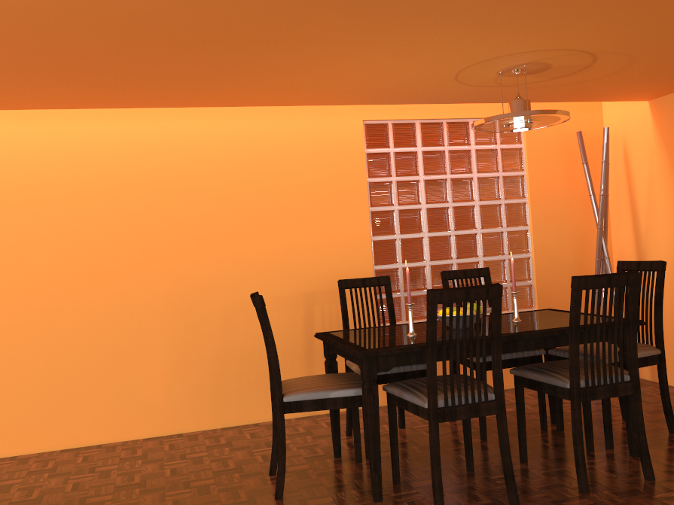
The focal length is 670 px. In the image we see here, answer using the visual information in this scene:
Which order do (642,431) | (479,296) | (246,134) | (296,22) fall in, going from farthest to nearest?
1. (246,134)
2. (642,431)
3. (479,296)
4. (296,22)

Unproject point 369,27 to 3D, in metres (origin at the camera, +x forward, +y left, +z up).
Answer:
(2.29, -0.11, 0.77)

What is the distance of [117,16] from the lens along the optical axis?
6.60 ft

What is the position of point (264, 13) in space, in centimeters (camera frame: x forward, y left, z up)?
(208, 23, 75)

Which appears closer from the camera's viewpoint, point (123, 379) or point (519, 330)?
point (519, 330)

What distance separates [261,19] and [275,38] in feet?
0.68

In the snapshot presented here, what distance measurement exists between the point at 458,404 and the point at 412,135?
6.94 feet

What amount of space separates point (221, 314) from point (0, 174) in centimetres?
137

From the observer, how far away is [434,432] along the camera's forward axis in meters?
2.35

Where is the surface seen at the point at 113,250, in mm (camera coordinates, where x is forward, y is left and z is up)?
(3611, 1212, 8)

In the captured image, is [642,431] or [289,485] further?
[289,485]

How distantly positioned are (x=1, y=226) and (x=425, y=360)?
2338 millimetres

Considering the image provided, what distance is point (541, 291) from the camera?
4.30m

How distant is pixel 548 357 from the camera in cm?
337

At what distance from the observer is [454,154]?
416 cm

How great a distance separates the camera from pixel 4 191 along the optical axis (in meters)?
3.47

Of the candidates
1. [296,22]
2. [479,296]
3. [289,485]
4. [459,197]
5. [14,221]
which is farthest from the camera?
[459,197]

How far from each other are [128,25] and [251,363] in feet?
7.15

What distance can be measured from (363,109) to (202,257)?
1.30m

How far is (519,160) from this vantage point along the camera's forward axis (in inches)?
169

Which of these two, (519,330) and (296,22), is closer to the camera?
(296,22)

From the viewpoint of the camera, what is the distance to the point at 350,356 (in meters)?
2.72

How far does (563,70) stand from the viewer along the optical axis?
3.10 m
